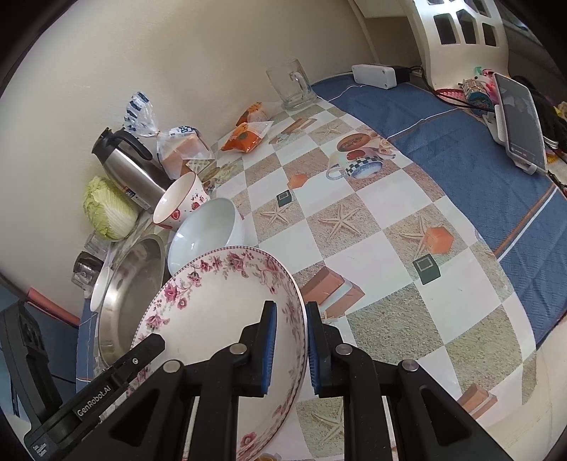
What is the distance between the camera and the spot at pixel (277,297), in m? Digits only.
0.150

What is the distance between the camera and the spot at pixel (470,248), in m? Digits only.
0.147

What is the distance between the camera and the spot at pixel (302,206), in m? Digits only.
0.267

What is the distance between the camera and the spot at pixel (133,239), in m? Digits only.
0.515

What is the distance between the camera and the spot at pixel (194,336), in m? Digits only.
0.180

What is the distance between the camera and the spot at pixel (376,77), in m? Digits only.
0.329

